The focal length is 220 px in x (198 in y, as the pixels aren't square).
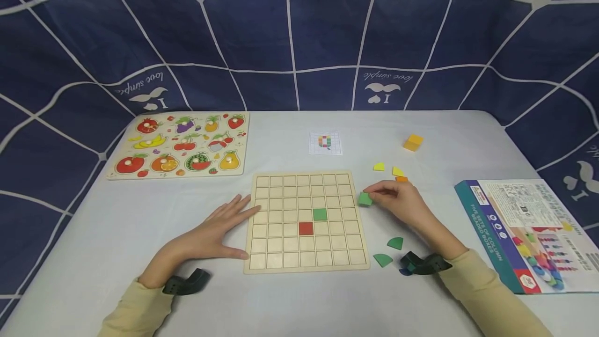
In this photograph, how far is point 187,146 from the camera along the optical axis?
0.530 m

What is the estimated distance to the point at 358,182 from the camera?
47.5 centimetres

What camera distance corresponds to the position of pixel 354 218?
0.429 metres

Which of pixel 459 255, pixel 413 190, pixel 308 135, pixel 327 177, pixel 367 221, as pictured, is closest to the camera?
pixel 459 255

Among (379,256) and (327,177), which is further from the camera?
(327,177)

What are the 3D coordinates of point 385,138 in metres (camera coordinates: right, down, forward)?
(0.210, -0.085, 0.553)

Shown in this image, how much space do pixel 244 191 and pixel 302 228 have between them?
0.497ft

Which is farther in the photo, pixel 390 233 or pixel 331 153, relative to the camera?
pixel 331 153

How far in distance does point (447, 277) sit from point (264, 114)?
0.552 metres

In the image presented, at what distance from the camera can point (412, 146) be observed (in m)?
0.524

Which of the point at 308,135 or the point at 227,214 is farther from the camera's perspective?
the point at 308,135

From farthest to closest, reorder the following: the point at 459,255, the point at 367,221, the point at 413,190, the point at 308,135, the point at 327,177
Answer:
1. the point at 308,135
2. the point at 327,177
3. the point at 367,221
4. the point at 413,190
5. the point at 459,255

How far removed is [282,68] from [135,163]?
0.418m

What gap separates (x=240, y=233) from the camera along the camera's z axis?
407 millimetres

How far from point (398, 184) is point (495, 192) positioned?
0.219 metres

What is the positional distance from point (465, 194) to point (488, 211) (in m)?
0.051

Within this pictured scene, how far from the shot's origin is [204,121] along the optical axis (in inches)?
22.79

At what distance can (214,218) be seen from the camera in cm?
40.4

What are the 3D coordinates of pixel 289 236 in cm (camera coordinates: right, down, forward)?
(-2.6, 14.2, 40.6)

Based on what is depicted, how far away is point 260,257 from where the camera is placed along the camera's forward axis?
384 millimetres

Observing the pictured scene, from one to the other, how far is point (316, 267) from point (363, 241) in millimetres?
102

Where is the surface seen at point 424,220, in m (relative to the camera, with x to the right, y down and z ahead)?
(0.191, 0.090, 0.340)

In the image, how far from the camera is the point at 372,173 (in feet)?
1.613
